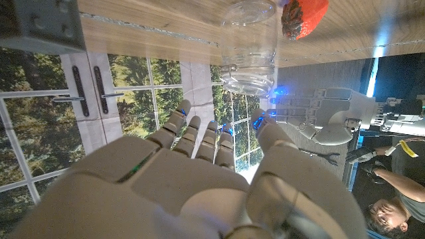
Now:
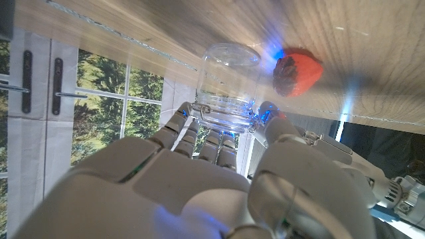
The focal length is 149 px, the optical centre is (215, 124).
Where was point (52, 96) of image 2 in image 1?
[100, 99]
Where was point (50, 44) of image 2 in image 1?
[87, 56]
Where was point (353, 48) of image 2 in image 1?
out of view
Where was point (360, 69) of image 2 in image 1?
out of view
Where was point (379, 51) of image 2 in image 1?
out of view
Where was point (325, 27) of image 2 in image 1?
out of view
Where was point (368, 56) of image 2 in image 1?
out of view
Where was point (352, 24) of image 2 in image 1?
out of view
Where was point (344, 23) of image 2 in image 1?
out of view
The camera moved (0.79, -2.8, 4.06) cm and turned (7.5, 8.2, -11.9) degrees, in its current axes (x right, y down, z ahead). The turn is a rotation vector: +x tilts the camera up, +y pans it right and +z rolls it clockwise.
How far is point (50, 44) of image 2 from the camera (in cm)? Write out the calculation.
Same point in image 1: (87, 56)
Lens distortion: small, but non-square pixels can throw off triangulation
Depth ≈ 34.4 cm
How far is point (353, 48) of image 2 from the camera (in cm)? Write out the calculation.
Same point in image 1: out of view, so can't triangulate
Depth ≈ 10.3 cm
